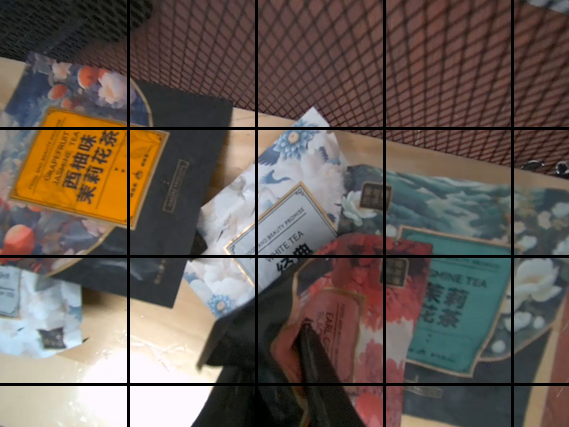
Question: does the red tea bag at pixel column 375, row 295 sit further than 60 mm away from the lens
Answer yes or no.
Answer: yes

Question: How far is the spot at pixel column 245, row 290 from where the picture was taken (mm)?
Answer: 94

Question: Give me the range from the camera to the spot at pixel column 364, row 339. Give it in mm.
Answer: 82

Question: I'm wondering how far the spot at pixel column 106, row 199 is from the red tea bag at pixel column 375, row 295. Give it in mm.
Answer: 106

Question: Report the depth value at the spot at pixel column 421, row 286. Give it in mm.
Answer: 83

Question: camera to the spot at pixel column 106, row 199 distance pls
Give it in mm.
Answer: 92

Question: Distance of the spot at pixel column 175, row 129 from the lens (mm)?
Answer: 102

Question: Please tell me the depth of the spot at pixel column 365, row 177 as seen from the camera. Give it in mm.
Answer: 92

